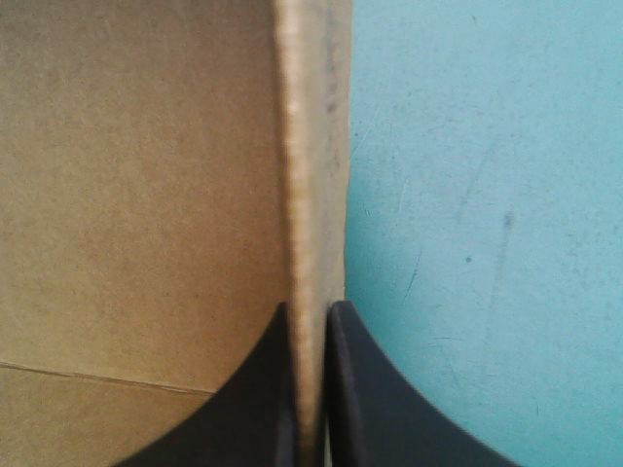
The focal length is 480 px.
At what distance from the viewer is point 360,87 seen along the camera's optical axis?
13.76 inches

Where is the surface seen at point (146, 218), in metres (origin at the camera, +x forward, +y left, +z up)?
(0.185, 0.063, -0.003)

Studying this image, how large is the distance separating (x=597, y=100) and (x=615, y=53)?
3.6 cm

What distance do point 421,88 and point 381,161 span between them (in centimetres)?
6.0

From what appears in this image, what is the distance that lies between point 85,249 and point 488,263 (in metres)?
0.249

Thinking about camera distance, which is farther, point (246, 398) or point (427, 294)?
point (427, 294)

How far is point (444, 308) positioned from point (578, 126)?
0.153 m

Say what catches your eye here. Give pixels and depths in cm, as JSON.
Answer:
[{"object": "cover", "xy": [487, 244], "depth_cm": 32.7}]

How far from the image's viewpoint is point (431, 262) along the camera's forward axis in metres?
0.330

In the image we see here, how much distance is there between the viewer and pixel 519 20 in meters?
0.342

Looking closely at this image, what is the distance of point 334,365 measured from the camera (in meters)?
0.095

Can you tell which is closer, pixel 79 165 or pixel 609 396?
pixel 79 165

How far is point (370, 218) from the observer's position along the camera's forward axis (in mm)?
338

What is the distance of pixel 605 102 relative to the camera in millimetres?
329

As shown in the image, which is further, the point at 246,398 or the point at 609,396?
the point at 609,396

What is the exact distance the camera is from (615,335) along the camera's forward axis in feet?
1.019

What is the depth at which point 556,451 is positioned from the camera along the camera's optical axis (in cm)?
30.7

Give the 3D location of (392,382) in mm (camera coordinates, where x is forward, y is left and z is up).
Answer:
(84, -14, -30)
